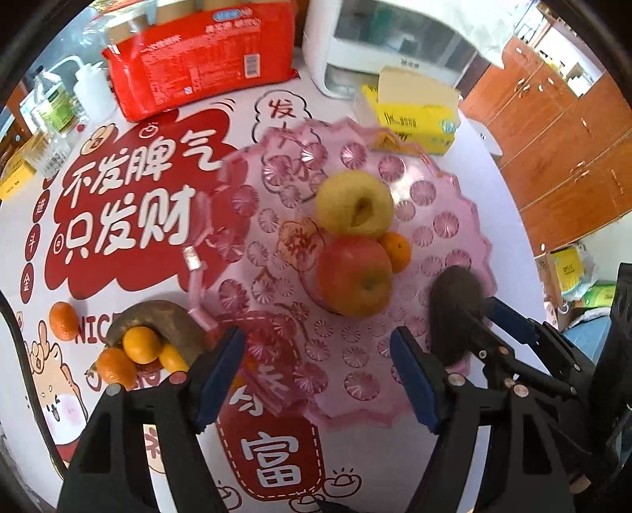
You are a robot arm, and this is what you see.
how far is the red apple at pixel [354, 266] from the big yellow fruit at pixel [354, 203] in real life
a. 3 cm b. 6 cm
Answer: b
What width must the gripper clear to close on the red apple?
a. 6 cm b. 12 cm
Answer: a
